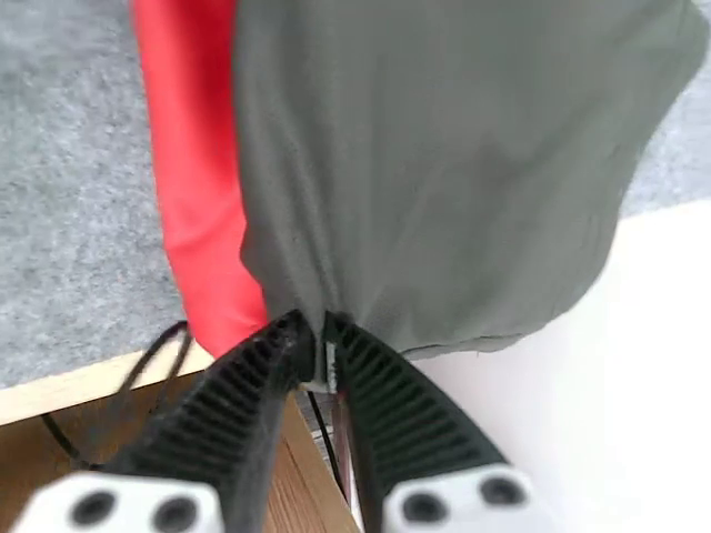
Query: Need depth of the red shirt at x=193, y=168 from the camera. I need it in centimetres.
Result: Looks like 14.7 cm.
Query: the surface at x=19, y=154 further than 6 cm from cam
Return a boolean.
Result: true
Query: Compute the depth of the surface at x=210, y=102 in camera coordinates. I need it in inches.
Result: Roughly 5.6 in.
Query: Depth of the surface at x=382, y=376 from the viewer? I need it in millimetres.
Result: The surface at x=382, y=376 sits about 106 mm away.
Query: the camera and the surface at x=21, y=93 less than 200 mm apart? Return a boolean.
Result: true
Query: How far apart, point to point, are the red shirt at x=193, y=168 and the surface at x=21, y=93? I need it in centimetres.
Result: 4.8 cm or so.
